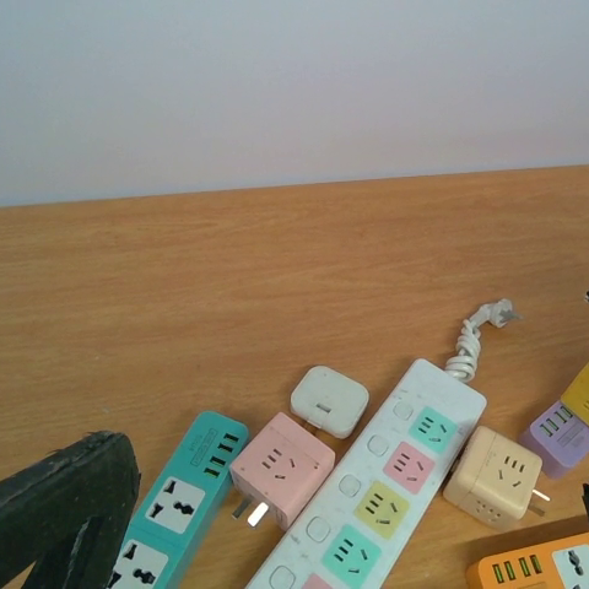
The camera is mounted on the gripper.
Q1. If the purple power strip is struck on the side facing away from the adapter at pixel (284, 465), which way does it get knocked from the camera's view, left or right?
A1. left

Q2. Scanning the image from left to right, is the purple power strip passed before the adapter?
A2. no

